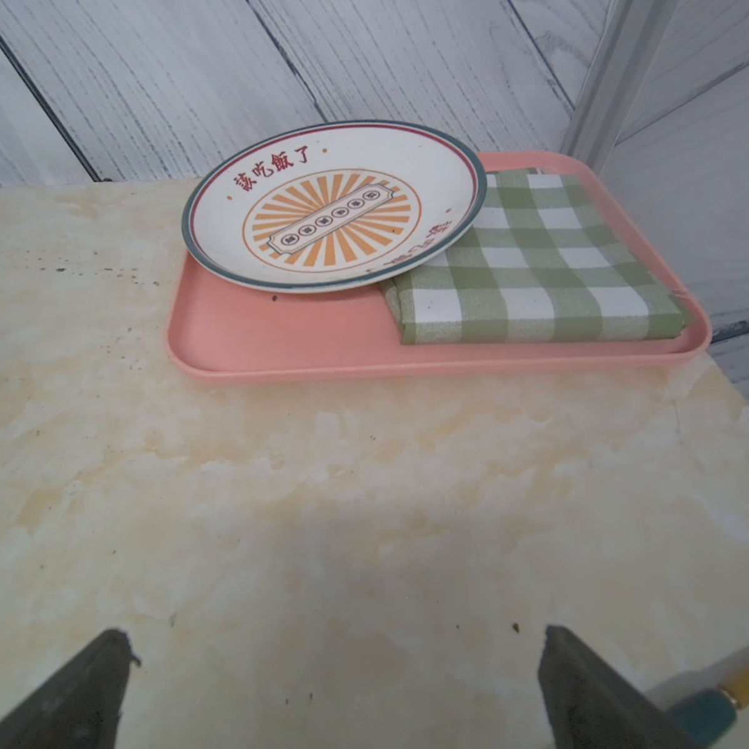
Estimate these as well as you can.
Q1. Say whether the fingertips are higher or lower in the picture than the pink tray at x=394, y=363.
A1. lower

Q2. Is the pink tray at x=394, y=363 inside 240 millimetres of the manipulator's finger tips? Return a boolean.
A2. true

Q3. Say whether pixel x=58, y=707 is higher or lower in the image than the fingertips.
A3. lower

